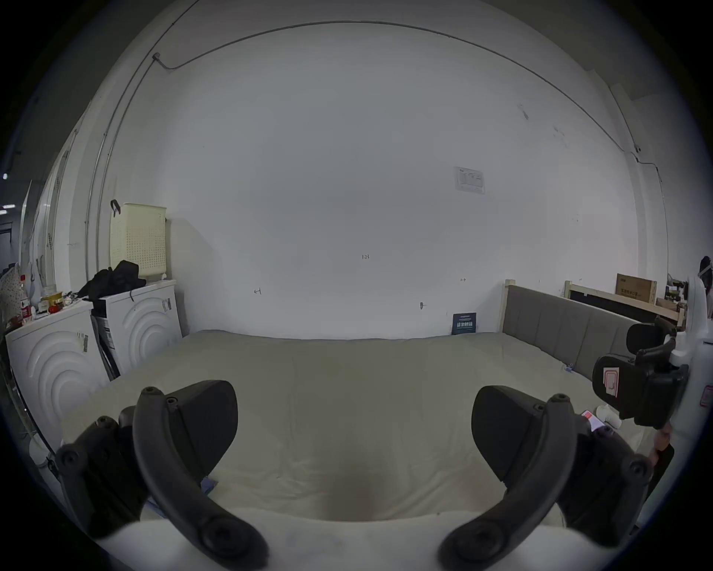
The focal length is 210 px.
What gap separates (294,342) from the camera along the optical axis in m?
1.078

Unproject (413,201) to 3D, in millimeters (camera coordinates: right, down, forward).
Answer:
(321, -486, 1114)

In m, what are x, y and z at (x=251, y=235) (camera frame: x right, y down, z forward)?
(-0.617, -0.296, 1.112)

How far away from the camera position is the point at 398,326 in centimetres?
121.2

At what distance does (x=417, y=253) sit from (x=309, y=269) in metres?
0.615

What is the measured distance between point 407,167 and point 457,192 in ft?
1.118

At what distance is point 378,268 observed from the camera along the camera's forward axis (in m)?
1.162

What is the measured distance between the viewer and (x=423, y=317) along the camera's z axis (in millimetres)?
1210

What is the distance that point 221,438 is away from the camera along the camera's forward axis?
0.064m

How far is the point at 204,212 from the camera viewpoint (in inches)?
42.32

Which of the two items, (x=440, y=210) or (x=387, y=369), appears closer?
(x=387, y=369)

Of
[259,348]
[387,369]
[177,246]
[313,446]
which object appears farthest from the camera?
[177,246]

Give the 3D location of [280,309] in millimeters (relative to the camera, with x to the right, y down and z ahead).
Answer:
(-447, 131, 1175)

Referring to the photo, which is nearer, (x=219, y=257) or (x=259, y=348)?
(x=259, y=348)

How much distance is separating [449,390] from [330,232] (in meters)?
0.948

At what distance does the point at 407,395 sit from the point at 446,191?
110.8cm

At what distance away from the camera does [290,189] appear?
42.64 inches

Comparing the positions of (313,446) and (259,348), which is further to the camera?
(259,348)

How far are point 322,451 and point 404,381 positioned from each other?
41.7 centimetres

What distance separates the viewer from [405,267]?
45.90 inches

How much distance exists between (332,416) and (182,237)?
144.0cm

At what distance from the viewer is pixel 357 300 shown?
1.182m

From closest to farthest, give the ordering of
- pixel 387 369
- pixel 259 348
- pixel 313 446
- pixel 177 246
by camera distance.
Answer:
pixel 313 446, pixel 387 369, pixel 259 348, pixel 177 246
